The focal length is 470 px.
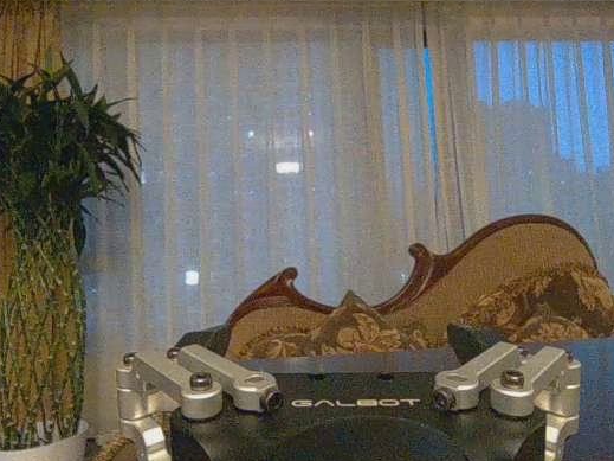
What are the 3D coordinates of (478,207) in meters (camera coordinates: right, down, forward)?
(1.015, -0.134, 2.734)

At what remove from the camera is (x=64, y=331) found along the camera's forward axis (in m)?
1.876

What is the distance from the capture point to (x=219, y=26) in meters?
2.654

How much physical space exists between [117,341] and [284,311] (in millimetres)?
1116

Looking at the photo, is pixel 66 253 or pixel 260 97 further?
pixel 260 97

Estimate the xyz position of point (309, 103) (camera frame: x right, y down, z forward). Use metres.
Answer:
(0.014, -0.731, 2.683)

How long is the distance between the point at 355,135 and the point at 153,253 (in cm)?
131.8

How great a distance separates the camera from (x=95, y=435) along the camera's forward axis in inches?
95.45

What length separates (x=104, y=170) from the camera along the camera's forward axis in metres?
2.345

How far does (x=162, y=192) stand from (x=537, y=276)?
6.315ft

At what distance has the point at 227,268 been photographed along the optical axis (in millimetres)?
2629

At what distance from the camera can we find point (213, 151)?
264.2 centimetres

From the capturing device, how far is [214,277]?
261.6 centimetres

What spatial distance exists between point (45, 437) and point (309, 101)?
6.699ft

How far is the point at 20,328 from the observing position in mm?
1798

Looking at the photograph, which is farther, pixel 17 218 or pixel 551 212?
pixel 551 212

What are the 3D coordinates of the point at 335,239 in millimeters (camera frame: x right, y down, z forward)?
(164, 54, 2691)

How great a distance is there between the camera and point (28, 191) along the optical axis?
5.417 ft

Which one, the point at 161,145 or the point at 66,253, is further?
the point at 161,145

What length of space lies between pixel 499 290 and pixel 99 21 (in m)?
2.505

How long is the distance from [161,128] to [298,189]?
2.751ft
